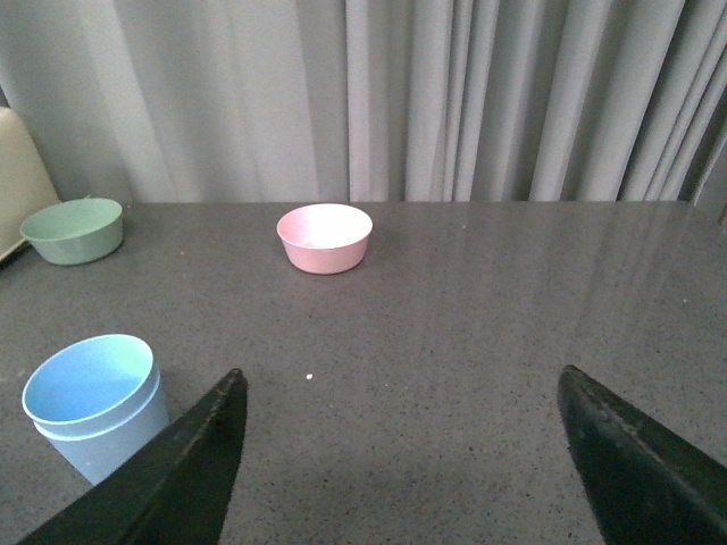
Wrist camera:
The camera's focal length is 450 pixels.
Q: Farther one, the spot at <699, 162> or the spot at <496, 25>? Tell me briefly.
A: Looks like the spot at <699, 162>.
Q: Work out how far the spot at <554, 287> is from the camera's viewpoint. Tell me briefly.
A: 541 millimeters.
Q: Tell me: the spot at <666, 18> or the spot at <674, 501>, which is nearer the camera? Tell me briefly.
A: Should be the spot at <674, 501>.
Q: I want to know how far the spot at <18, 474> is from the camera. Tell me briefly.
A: Maybe 337 millimeters.
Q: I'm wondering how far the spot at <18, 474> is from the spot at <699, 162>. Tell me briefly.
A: Just about 933 millimeters.
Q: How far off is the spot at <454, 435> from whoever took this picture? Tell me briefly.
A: Estimated at 366 millimeters.
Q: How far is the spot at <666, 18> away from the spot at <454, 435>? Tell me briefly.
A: About 586 millimeters.
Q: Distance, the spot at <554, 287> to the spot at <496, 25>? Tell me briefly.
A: 360 millimeters or so.
